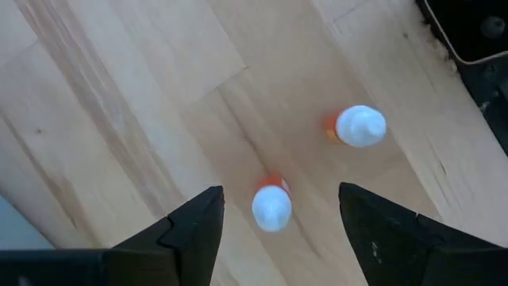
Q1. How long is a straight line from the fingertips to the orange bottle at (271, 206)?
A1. 8 millimetres from the fingertips.

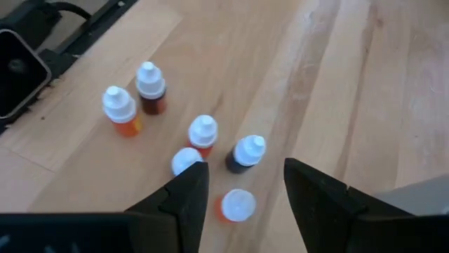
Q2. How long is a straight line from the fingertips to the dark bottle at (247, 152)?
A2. 25 millimetres from the fingertips.

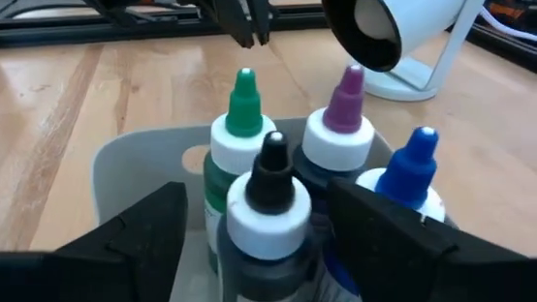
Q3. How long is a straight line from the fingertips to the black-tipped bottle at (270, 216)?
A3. 18 millimetres from the fingertips.

